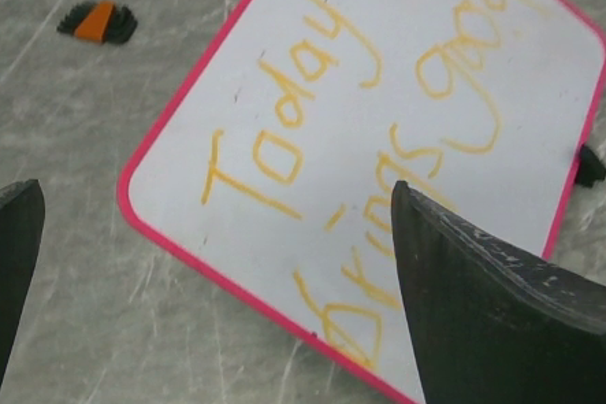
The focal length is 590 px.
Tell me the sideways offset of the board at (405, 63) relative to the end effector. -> right 11.8 cm
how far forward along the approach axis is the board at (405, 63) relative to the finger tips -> 21.3 cm
